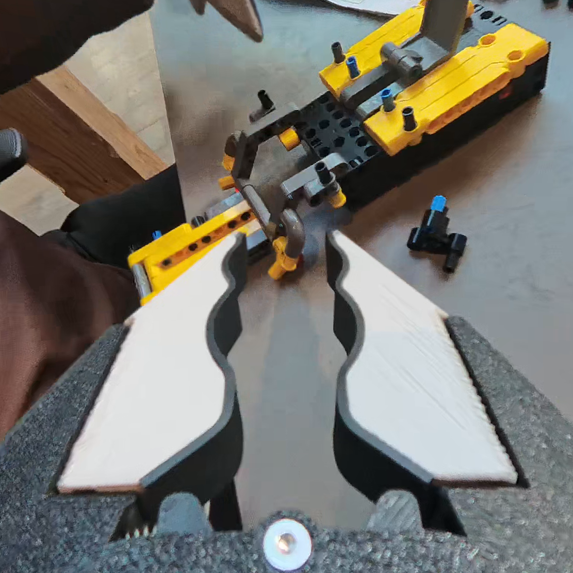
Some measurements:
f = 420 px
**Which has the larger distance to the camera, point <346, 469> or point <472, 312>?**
point <472, 312>

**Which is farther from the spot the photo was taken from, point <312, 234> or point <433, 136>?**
point <312, 234>

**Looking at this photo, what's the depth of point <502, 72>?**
about 162 mm

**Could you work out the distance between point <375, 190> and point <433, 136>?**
about 34 mm

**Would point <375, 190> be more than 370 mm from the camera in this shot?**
nope

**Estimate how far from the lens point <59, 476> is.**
about 64 mm

